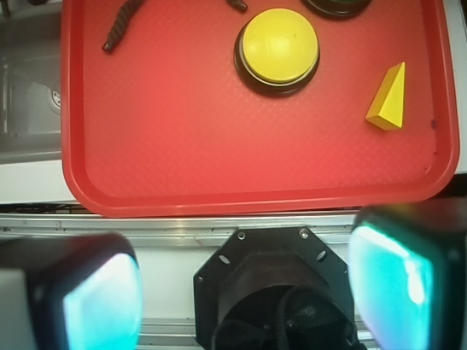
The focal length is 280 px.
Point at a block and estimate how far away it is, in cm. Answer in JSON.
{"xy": [390, 96], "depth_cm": 26.6}
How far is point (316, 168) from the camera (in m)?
0.295
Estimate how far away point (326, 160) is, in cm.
29.5
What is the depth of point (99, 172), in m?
0.294
